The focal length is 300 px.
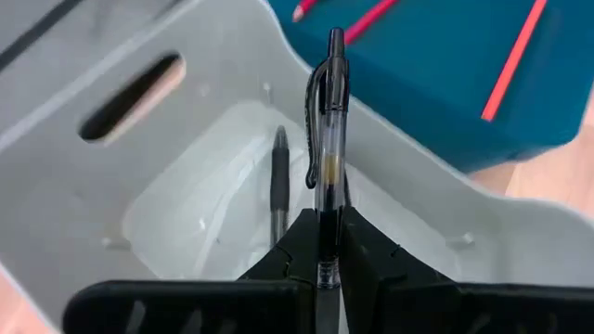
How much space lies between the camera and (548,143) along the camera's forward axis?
133mm

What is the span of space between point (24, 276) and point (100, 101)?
0.231ft

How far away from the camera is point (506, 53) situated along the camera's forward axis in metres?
0.226

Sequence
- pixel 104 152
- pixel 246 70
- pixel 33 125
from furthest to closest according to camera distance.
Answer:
pixel 246 70, pixel 104 152, pixel 33 125

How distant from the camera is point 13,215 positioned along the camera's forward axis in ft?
0.345

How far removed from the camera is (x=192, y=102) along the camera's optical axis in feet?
0.575

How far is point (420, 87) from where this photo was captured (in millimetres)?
137

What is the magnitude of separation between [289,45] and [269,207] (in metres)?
0.091

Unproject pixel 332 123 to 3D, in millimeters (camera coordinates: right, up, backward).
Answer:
(11, 15, -98)

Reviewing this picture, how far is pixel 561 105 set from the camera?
154mm

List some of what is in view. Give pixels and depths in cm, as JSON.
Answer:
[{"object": "black pen", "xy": [327, 139], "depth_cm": 9.8}]

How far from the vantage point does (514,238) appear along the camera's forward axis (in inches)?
5.30

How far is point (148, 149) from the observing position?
16.4cm

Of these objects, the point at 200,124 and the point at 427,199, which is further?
the point at 200,124

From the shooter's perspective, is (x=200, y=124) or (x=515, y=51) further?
(x=515, y=51)

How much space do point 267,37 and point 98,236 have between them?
0.423 feet

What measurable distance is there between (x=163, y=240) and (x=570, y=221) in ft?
0.619

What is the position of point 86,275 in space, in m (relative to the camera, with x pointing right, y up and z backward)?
(-0.086, -0.042, -0.120)
